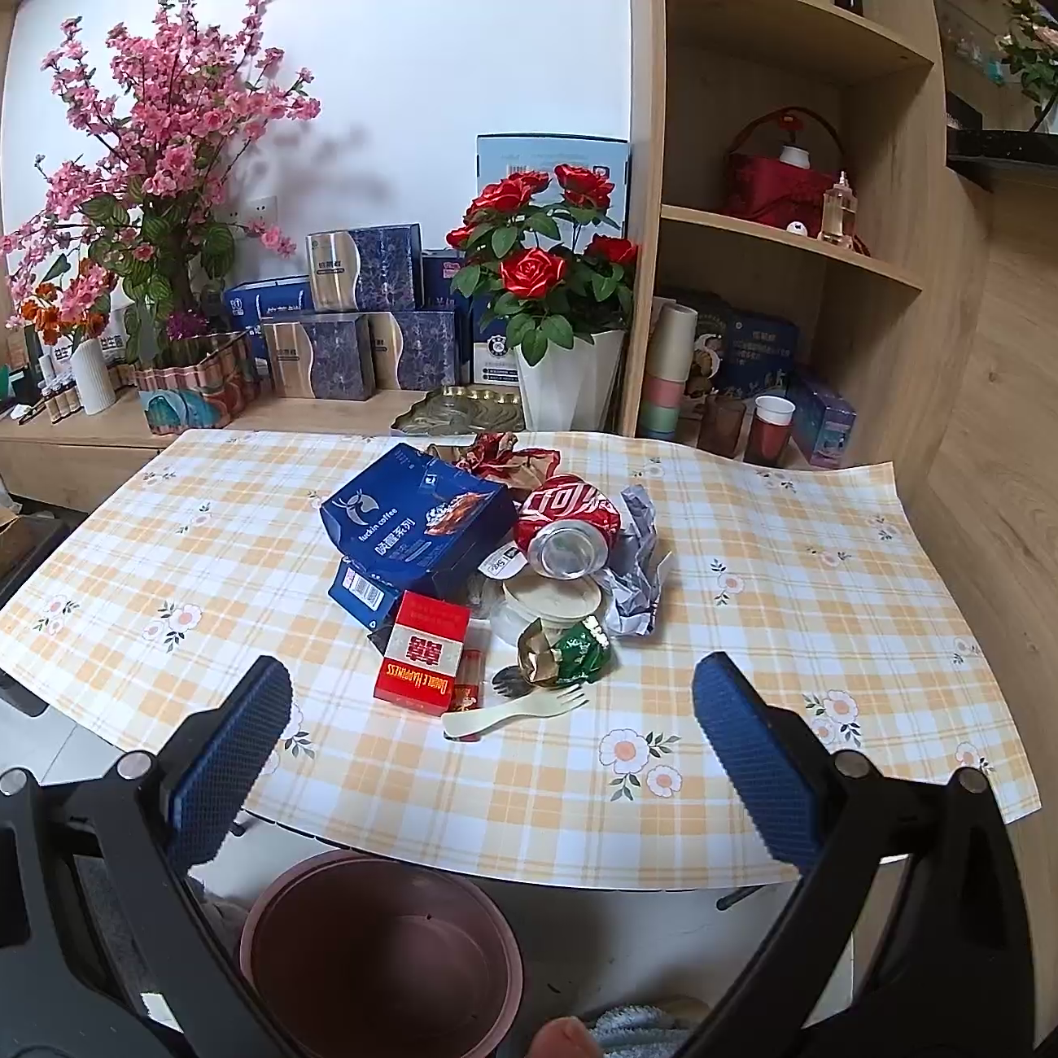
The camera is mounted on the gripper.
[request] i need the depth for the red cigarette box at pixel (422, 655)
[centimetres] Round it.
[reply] approx. 37cm
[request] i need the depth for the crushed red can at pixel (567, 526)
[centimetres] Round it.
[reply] approx. 41cm
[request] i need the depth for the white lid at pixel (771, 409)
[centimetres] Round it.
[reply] approx. 68cm
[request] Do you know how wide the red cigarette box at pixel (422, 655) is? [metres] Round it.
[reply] approx. 0.05m
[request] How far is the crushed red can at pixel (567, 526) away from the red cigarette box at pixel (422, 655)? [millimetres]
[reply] approx. 155mm
